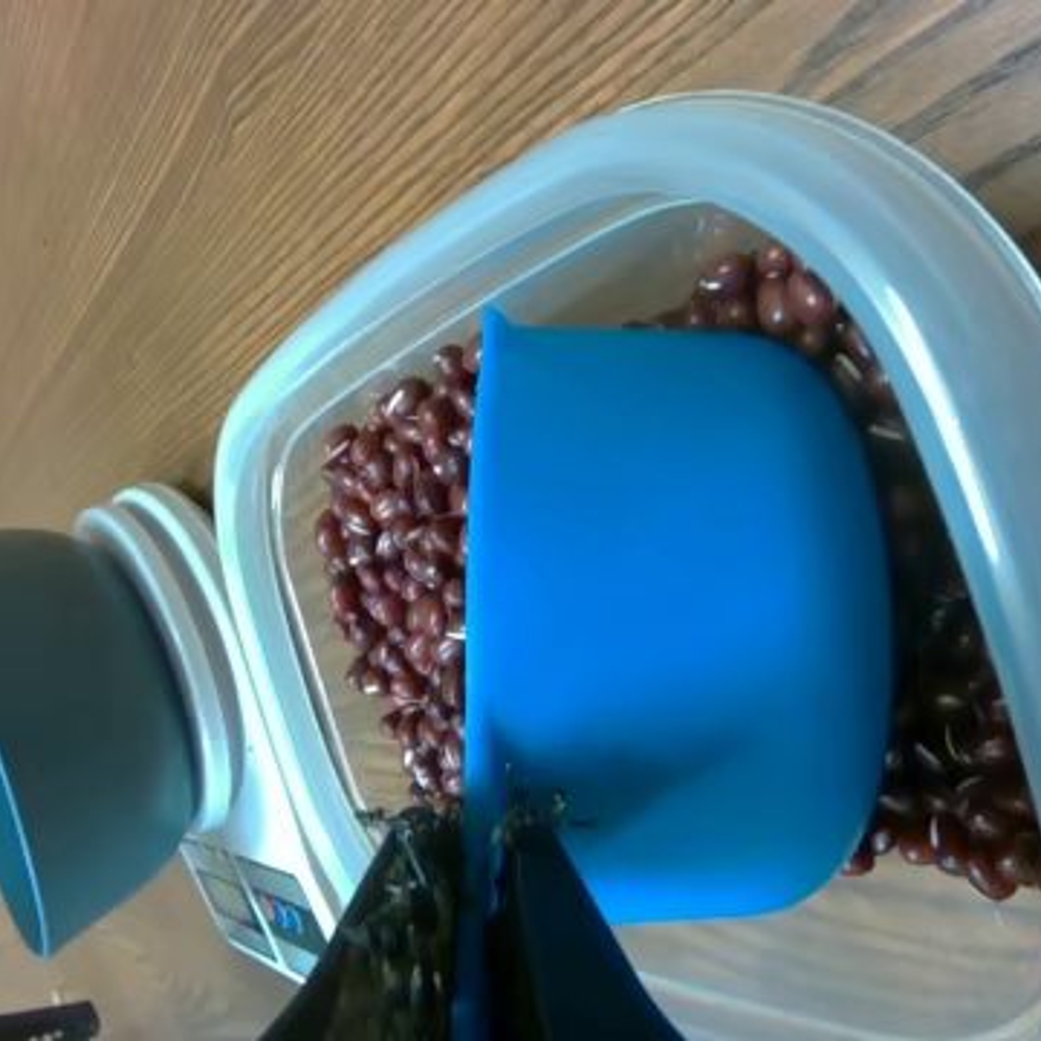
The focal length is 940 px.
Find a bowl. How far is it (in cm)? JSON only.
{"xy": [47, 669], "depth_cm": 30.5}
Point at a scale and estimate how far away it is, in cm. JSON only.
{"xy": [258, 877], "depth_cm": 38.5}
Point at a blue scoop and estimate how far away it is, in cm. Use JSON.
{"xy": [675, 545], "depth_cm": 10.4}
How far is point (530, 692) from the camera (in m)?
0.10
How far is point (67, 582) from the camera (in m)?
0.33
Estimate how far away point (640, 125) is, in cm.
9.2
